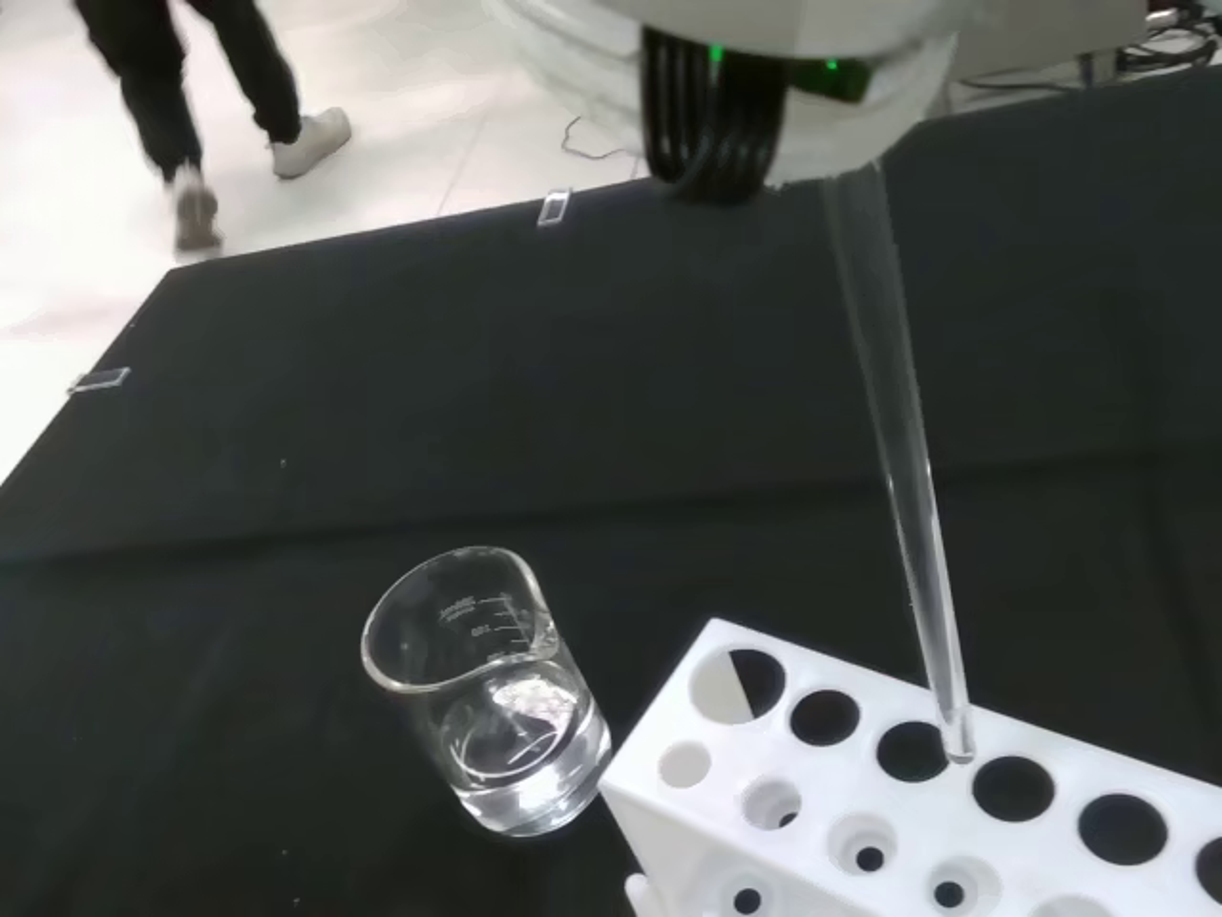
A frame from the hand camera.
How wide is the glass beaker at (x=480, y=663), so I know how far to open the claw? A gripper closing on the glass beaker at (x=480, y=663) needs an opening of about 6.1 cm.
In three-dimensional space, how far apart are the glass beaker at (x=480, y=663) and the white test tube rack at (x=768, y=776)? The actual distance between the glass beaker at (x=480, y=663) and the white test tube rack at (x=768, y=776) is close to 16.8 cm.
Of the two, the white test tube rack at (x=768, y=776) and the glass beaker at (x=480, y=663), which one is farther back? Of the white test tube rack at (x=768, y=776) and the glass beaker at (x=480, y=663), the one sitting further away is the glass beaker.
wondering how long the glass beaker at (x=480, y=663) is The physical length of the glass beaker at (x=480, y=663) comes to roughly 11.5 cm.
